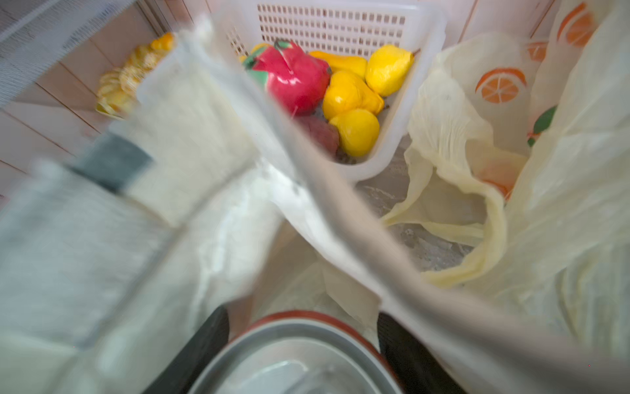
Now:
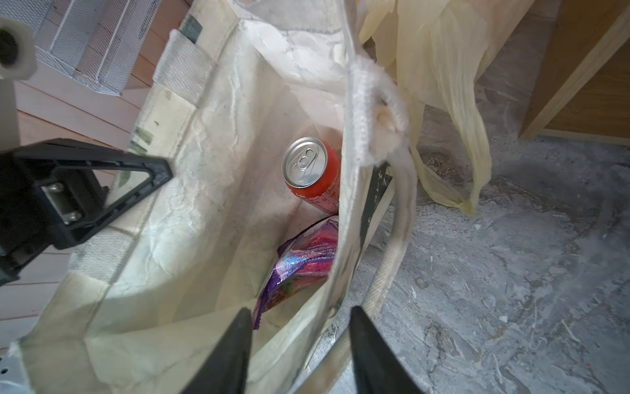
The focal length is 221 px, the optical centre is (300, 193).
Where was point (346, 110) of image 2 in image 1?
moved
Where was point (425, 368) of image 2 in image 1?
out of view
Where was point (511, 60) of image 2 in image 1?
hidden
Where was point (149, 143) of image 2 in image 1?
moved
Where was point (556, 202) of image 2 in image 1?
out of view
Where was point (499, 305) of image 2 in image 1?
out of view
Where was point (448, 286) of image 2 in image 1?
out of view
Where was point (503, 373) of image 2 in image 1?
out of view
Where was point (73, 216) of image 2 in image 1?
moved
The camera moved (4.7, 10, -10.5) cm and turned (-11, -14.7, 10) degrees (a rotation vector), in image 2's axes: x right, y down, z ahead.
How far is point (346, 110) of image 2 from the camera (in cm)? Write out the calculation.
Same point in image 1: it moved, so can't triangulate
Depth by eye: about 9.9 cm
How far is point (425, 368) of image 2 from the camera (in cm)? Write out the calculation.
Same point in image 1: out of view, so can't triangulate
Depth by eye: about 23.8 cm
